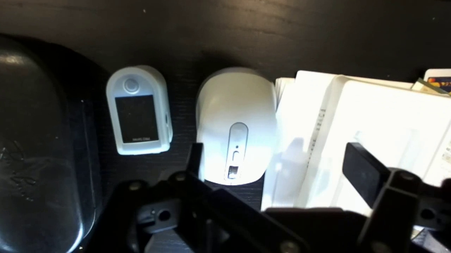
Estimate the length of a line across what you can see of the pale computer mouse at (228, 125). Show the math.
True size ≈ 5.7 cm
Edges: (197, 126), (276, 125)
Size in pixels = √((276 − 197)² + (126 − 125)²) = 79 px
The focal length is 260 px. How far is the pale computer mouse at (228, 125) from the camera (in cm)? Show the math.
Distance = focal length × true size / size in pixels = 260 × 5.7 / 79 = 18.8 cm
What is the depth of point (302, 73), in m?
0.203
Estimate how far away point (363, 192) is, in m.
0.139
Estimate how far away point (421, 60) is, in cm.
20.7
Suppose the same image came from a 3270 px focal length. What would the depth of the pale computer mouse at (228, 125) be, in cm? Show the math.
Distance = focal length × true size / size in pixels = 3270 × 5.7 / 79 = 235.9 cm
